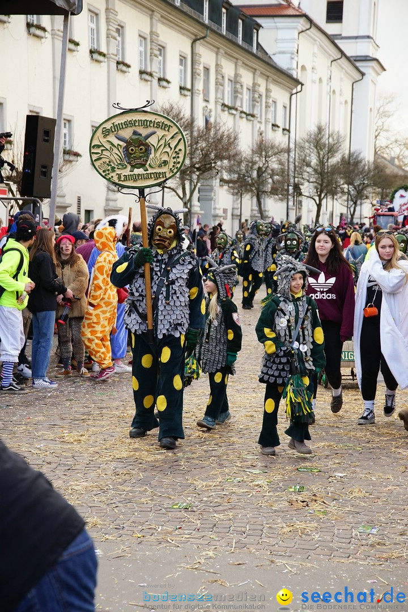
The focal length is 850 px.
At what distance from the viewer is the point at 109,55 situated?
28109 millimetres

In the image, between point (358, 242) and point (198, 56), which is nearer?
point (358, 242)

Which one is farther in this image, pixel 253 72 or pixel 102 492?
pixel 253 72

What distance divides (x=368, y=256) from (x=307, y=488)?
9.50 ft

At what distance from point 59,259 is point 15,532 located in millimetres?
8992

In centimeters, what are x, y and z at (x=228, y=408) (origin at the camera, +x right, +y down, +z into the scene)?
(25, 102, 848)

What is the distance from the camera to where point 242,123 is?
4378 cm

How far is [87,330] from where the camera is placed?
1049cm

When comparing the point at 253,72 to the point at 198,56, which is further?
the point at 253,72

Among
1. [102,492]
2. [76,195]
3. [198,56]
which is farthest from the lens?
[198,56]

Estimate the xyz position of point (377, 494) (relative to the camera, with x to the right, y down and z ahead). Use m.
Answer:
(1.18, 1.29, 5.78)

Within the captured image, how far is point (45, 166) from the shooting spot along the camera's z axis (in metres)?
13.6

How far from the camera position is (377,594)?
4.12m

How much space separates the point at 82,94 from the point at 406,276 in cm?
2067

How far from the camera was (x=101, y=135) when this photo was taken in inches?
298

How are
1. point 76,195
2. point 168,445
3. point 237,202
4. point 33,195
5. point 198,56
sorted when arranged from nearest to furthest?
1. point 168,445
2. point 33,195
3. point 76,195
4. point 198,56
5. point 237,202

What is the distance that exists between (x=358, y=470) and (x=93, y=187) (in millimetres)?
22188

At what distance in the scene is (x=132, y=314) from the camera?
7.16 meters

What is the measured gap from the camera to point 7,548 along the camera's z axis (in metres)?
1.84

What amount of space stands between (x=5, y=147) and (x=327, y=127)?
45.3 meters

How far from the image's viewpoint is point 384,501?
5645 mm

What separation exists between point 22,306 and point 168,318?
3007 mm

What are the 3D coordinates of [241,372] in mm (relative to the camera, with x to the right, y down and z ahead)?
(510, 894, 11484)
